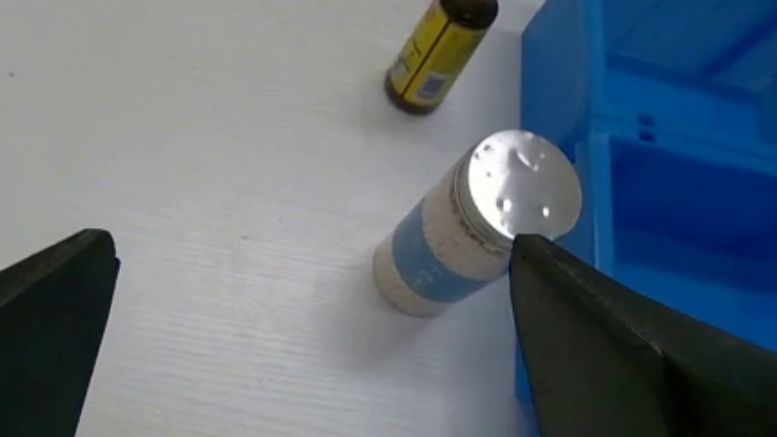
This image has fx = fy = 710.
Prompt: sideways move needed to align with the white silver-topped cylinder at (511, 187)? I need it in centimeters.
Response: About 8.5cm right, I think.

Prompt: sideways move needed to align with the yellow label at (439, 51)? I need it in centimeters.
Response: About 6.8cm right, I think.

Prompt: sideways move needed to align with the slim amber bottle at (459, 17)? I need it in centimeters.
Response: About 7.6cm right, I think.

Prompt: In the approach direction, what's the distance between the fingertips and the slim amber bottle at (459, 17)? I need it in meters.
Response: 0.246m along the approach axis.

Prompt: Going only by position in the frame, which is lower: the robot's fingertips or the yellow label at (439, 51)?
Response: In the frame, the robot's fingertips appear lower than the yellow label at (439, 51).

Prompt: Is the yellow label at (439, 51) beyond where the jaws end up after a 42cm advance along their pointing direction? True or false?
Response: false

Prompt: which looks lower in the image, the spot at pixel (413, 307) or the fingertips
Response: In the image, the spot at pixel (413, 307) appears lower than the fingertips.

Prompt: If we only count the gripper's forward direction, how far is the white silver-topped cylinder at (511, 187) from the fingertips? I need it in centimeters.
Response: Something like 11.5cm.

